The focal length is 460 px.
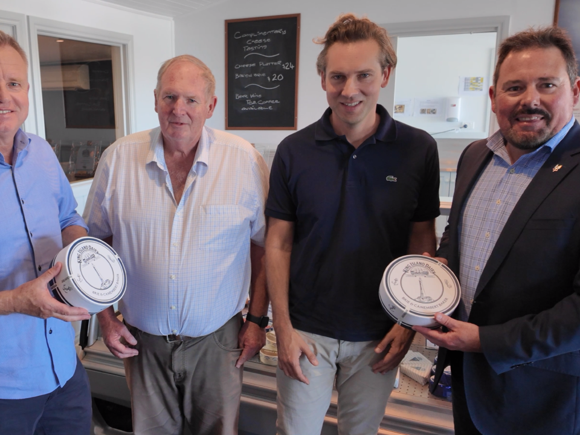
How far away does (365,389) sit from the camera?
1.46m

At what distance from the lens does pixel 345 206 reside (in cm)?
139

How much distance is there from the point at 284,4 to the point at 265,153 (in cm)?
127

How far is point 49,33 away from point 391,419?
318 cm

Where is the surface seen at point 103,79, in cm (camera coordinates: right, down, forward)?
(-154, -114, 373)

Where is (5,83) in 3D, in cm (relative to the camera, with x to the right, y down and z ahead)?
(-73, -35, 116)

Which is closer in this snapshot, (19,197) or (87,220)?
(19,197)

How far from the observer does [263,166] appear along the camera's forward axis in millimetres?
1599

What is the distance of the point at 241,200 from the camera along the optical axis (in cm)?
149

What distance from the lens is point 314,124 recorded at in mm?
1488

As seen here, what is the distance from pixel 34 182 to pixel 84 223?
22 cm

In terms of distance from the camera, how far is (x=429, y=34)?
3579 millimetres

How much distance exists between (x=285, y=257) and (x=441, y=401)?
748 millimetres

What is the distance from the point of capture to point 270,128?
407cm

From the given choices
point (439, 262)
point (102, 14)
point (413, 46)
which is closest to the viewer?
point (439, 262)

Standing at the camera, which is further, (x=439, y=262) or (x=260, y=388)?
(x=260, y=388)

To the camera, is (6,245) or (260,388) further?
(260,388)

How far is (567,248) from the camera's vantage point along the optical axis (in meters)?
1.09

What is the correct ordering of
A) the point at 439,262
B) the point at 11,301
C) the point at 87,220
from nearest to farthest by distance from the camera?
the point at 11,301
the point at 439,262
the point at 87,220

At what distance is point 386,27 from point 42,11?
2480mm

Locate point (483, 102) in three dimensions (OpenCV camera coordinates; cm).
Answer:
(241, -144, 589)

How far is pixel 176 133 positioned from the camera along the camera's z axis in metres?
1.42

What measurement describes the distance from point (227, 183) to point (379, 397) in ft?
2.71
